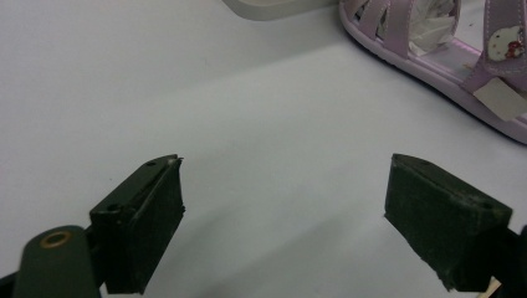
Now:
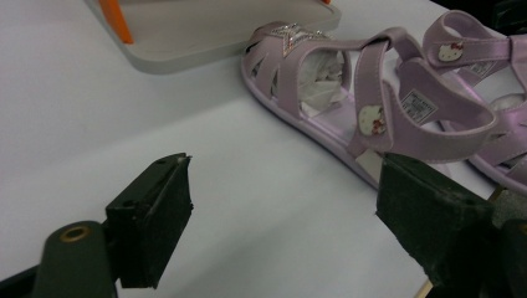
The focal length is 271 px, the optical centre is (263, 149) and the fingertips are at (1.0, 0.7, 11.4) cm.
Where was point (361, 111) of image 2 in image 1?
[492, 36]
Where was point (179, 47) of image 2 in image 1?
out of view
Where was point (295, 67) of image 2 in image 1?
[409, 2]
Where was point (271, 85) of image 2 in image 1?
[378, 24]
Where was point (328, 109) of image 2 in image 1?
[435, 51]
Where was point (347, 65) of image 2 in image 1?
[457, 6]
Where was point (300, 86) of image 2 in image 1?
[411, 22]
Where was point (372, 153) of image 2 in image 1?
[496, 83]
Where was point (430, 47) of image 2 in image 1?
out of view
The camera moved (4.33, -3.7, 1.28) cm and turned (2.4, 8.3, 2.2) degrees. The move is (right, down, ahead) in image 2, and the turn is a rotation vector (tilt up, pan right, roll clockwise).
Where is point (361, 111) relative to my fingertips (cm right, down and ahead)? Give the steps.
In image 1: (492, 36)
Lens distortion: small
Corrected for the turn = (492, 36) rotated by (-2.4, -8.3, -2.2) degrees = (425, 52)
Parallax in x = 425 - 361 = 64 px
Pixels from centre = 425 - 263 = 162 px
Depth = (focal length * move right - pixels from centre * move ahead) / parallax = (271 * 4.33 - 162 * 1.28) / 64 = (1173.43 - 207.36) / 64 = 966.07 / 64 = 15.1 cm
Right of the camera = (x - centre x) * depth / focal length = (361 - 263) * 15.1 / 271 = 5.5 cm
Down from the camera = (y - centre y) * depth / focal length = (111 - 149) * 15.1 / 271 = -2.1 cm
From the fingertips = (right, down, depth) - fingertips = (5.5, -2.1, 15.1) - (1.0, 0.7, 11.4) = (4.5, -2.8, 3.7) cm
Is that point where the fingertips would close? no
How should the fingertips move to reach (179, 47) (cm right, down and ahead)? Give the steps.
In image 1: out of view, so can't triangulate
Depth by eye ≈ 21.9 cm
Right of the camera = (x - centre x) * depth / focal length = (179 - 263) * 21.9 / 271 = -6.8 cm
Down from the camera = (y - centre y) * depth / focal length = (47 - 149) * 21.9 / 271 = -8.2 cm
From the fingertips = (right, down, depth) - fingertips = (-6.8, -8.2, 21.9) - (1.0, 0.7, 11.4) = (-7.8, -8.9, 10.5) cm
Is that point where the fingertips would close? no
